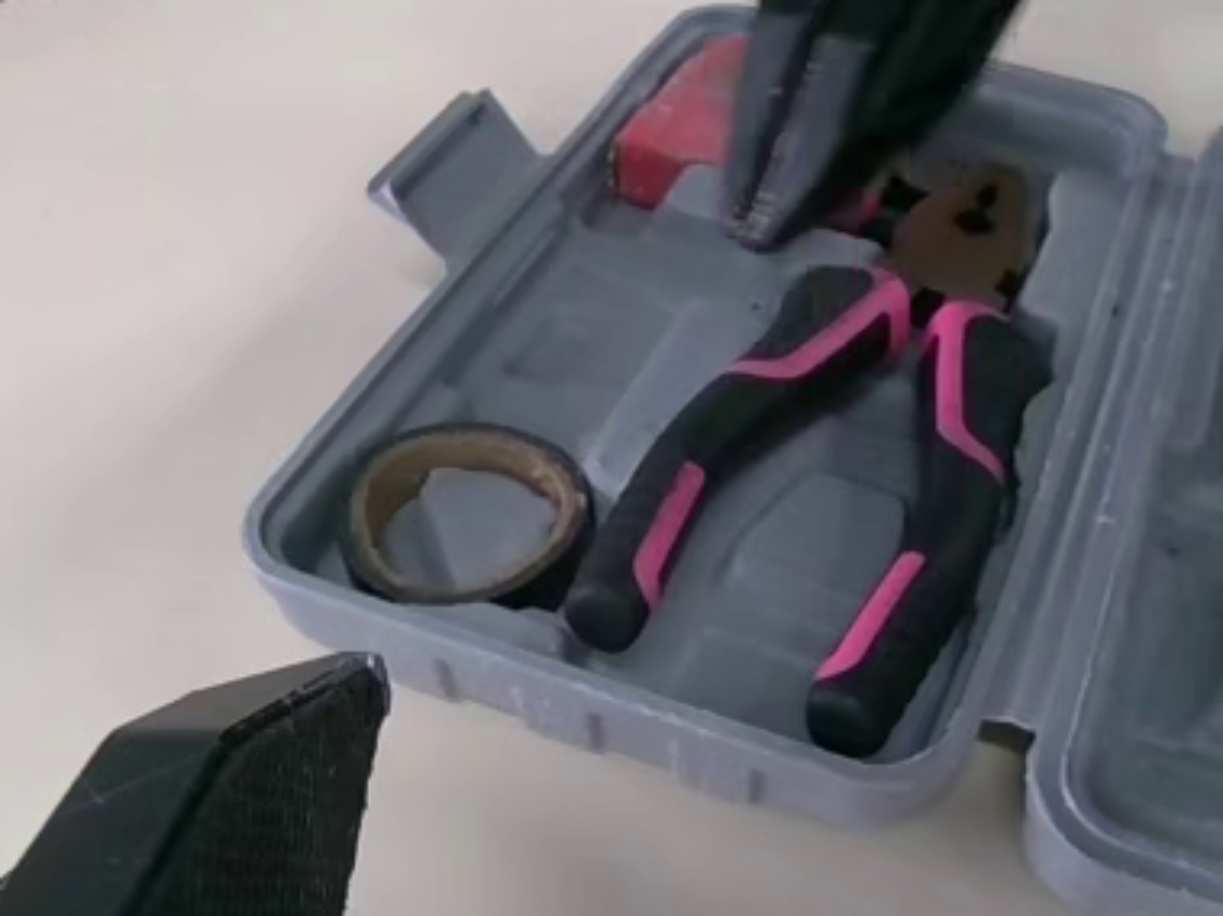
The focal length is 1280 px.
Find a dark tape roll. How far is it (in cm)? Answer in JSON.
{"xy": [392, 472], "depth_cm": 22.4}
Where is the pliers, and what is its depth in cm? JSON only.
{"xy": [966, 243], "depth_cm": 26.3}
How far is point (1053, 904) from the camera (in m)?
0.188
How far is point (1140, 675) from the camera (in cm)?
20.3
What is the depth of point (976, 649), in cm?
19.9
